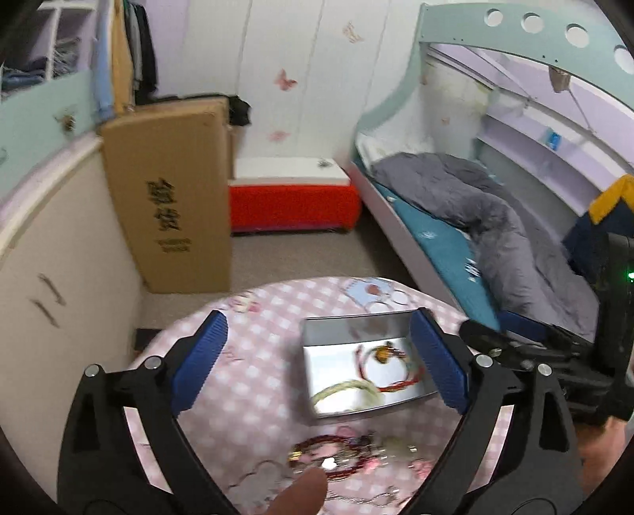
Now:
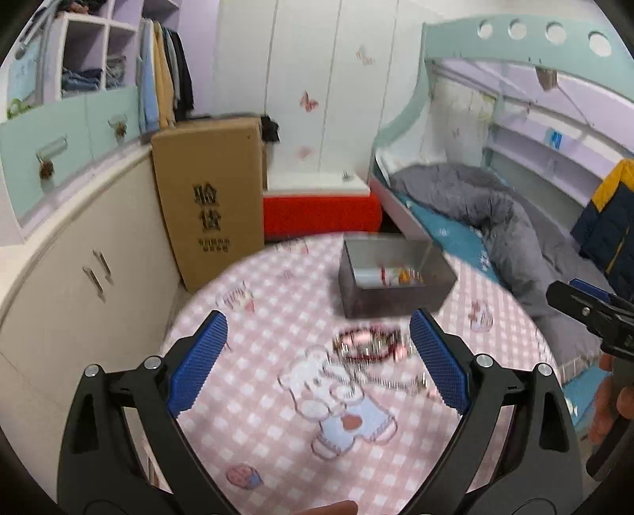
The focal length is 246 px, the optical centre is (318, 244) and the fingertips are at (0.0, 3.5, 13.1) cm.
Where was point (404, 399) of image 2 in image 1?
[370, 511]
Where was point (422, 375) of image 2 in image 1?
[394, 488]
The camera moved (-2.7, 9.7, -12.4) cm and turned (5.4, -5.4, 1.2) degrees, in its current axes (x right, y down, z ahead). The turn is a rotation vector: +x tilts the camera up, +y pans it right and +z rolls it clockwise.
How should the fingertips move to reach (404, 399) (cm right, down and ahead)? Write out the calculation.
In image 1: (370, 511)
Lens distortion: too large to triangulate
Depth ≈ 21.1 cm
Right of the camera ≈ 9.2 cm
Down from the camera ≈ 16.5 cm
Offset = (right, down, depth) − fingertips = (9.2, 16.5, 21.1) − (0.0, 3.5, 13.1) = (9.2, 13.0, 8.0) cm
Between the fingers? no
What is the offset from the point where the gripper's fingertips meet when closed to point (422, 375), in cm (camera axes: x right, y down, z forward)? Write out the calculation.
In image 1: (394, 488)
Lens distortion: too large to triangulate
Depth ≈ 23.5 cm
Right of the camera ≈ 11.9 cm
Down from the camera ≈ 15.2 cm
Offset = (right, down, depth) − fingertips = (11.9, 15.2, 23.5) − (0.0, 3.5, 13.1) = (11.9, 11.7, 10.4) cm
Between the fingers? no
